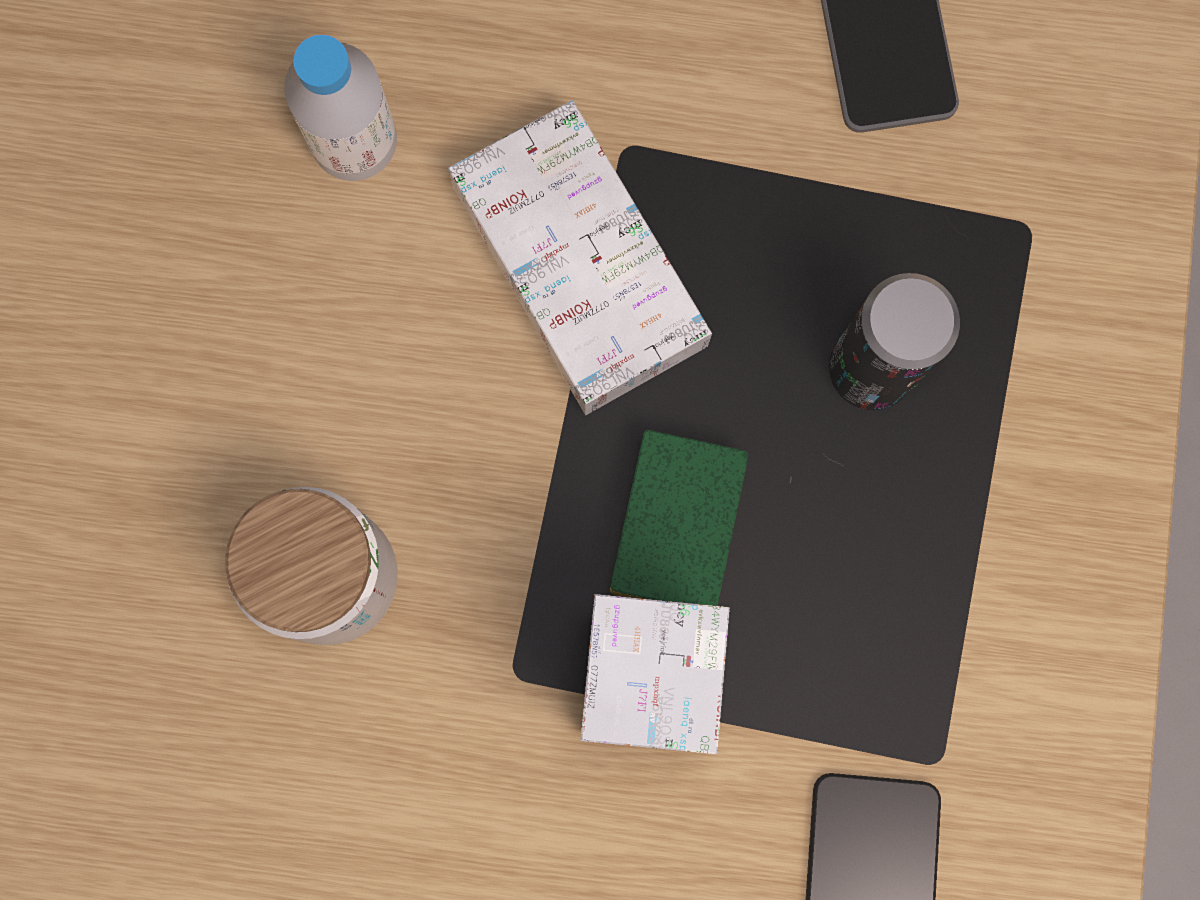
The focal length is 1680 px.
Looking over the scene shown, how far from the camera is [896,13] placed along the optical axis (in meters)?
1.06

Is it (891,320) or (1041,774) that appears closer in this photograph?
(891,320)

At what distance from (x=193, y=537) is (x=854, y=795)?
424 millimetres

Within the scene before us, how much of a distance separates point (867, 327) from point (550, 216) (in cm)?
21.6

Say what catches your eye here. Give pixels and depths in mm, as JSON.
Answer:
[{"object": "sponge", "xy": [679, 520], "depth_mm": 983}, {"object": "box", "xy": [655, 674], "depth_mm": 813}]

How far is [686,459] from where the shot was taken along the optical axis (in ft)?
3.24

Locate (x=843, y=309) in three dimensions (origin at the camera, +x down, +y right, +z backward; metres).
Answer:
(-0.087, 0.151, -1.037)

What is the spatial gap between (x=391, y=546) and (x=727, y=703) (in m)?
0.22

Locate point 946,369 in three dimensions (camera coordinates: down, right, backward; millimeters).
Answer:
(-50, 213, -1032)

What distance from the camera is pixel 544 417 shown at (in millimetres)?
1027

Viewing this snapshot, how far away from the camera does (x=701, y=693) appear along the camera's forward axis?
0.81m

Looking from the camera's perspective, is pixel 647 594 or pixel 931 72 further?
pixel 931 72

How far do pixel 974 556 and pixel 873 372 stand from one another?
15.5cm

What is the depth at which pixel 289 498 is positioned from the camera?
0.90 metres

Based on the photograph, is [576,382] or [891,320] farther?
[576,382]

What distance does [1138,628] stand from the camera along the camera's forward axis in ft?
3.31

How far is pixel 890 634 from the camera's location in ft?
3.30

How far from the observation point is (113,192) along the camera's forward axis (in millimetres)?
1047
